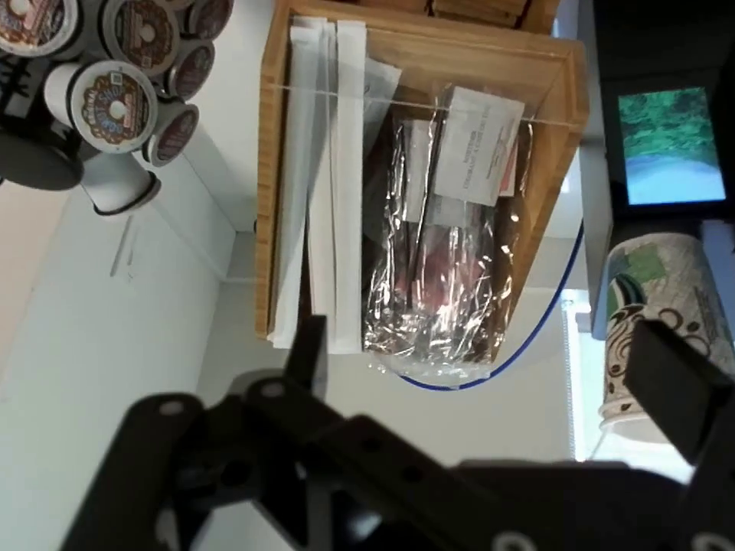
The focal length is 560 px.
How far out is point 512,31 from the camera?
0.308m

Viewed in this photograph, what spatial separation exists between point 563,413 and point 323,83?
75.8cm

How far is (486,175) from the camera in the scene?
347 millimetres

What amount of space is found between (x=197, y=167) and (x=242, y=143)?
11.2cm

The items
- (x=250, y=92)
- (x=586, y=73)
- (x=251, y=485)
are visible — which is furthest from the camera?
(x=250, y=92)

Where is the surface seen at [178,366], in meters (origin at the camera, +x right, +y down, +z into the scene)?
(-0.316, 0.151, 0.938)

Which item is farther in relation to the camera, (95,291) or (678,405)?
(95,291)

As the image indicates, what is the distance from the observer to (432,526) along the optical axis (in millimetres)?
71

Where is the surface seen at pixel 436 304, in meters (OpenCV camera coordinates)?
(0.046, 0.020, 0.372)

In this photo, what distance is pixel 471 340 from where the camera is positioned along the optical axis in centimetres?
37.8

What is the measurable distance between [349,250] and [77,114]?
171 mm

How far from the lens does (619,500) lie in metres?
0.087

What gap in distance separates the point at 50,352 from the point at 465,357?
0.527 m

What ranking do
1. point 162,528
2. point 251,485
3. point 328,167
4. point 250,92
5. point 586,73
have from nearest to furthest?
point 162,528, point 251,485, point 586,73, point 328,167, point 250,92

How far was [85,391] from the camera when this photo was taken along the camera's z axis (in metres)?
0.725

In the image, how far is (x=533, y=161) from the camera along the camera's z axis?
0.341 m

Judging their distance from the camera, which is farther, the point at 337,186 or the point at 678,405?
the point at 337,186

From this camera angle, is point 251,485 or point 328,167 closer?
point 251,485

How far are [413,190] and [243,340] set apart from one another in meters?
0.750

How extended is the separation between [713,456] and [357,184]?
0.892 ft

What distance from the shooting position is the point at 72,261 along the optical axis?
69.9 cm

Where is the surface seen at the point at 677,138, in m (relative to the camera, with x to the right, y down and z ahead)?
(0.210, -0.092, 0.378)

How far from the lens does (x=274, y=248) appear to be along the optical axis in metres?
0.362
